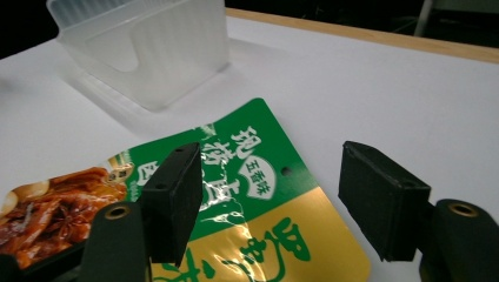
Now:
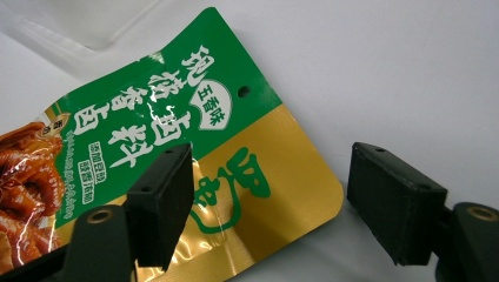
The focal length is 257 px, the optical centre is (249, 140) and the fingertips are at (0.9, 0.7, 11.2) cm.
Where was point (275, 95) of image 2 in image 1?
[313, 179]
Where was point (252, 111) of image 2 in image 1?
[293, 188]
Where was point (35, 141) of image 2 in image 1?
[102, 186]
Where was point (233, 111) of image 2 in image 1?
[277, 185]
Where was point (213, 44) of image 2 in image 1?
[260, 127]
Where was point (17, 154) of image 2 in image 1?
[84, 195]
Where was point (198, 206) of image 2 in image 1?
[247, 261]
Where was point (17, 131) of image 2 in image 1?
[80, 172]
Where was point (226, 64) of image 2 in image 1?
[271, 145]
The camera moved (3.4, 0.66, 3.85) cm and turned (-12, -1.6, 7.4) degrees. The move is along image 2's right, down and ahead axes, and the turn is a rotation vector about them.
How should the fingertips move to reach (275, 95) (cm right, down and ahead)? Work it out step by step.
Match in image 1: (313, 179)
Lens distortion: small
Without the rotation = (313, 179) rotated by (12, 1.6, -7.4) degrees = (321, 116)
Disparity in x = 321 - 275 = 46 px
Pixels from centre = 321 - 249 = 72 px
Depth = (focal length * move right - pixels from centre * move ahead) / disparity = (257 * 3.4 - 72 * 3.85) / 46 = (873.8 - 277.2) / 46 = 596.6 / 46 = 13.0 cm
Right of the camera = (x - centre x) * depth / focal length = (275 - 249) * 13.0 / 257 = 1.3 cm
Down from the camera = (y - centre y) * depth / focal length = (95 - 140) * 13.0 / 257 = -2.3 cm
Offset = (right, down, depth) - fingertips = (1.3, -2.3, 13.0) - (0.9, 0.7, 11.2) = (0.4, -3.0, 1.8) cm
Would the fingertips close on that exact spot? no
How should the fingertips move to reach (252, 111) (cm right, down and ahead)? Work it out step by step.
Match in image 1: (293, 188)
Lens distortion: small
Without the rotation = (293, 188) rotated by (12, 1.6, -7.4) degrees = (302, 127)
Disparity in x = 302 - 252 = 50 px
Pixels from centre = 302 - 249 = 53 px
Depth = (focal length * move right - pixels from centre * move ahead) / disparity = (257 * 3.4 - 53 * 3.85) / 50 = (873.8 - 204.05) / 50 = 669.75 / 50 = 13.4 cm
Right of the camera = (x - centre x) * depth / focal length = (252 - 249) * 13.4 / 257 = 0.2 cm
Down from the camera = (y - centre y) * depth / focal length = (111 - 140) * 13.4 / 257 = -1.5 cm
Offset = (right, down, depth) - fingertips = (0.2, -1.5, 13.4) - (0.9, 0.7, 11.2) = (-0.7, -2.2, 2.2) cm
Would the fingertips close on that exact spot? no
